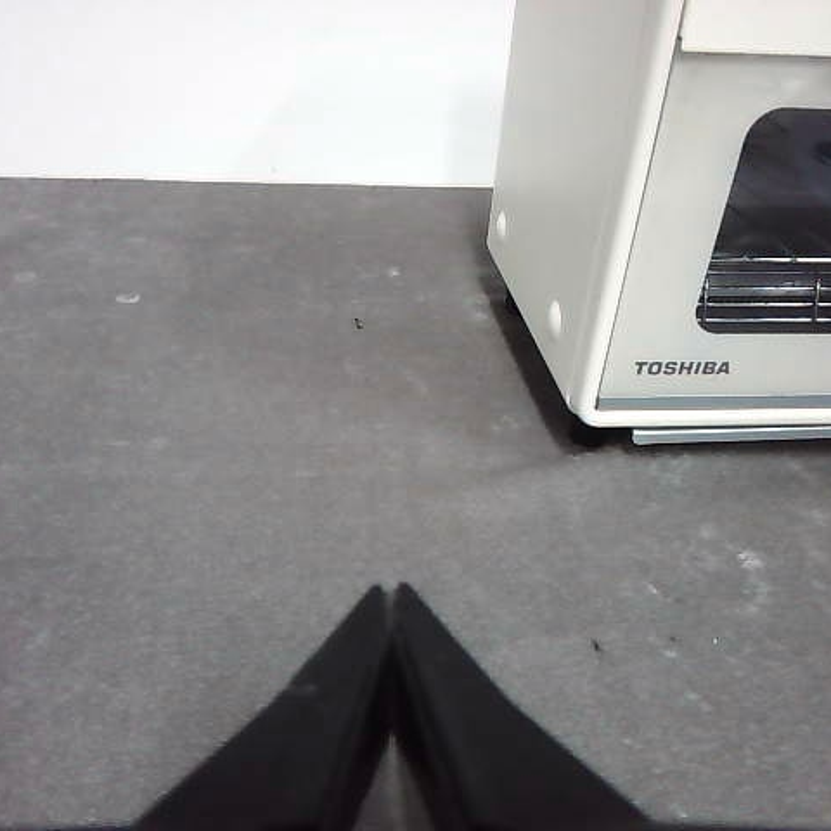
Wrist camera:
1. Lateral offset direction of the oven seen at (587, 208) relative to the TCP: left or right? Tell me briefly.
Right.
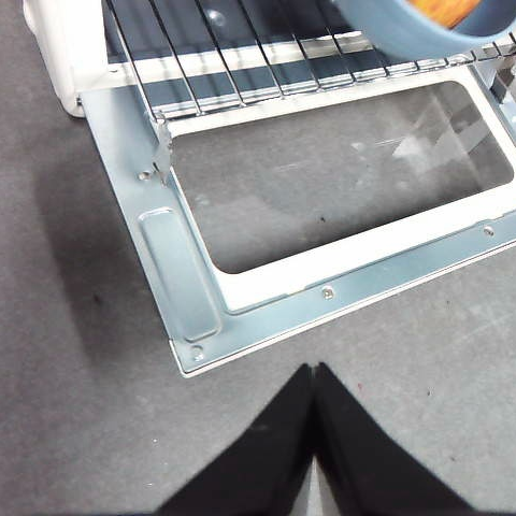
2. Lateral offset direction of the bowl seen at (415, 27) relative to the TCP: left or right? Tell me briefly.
Right.
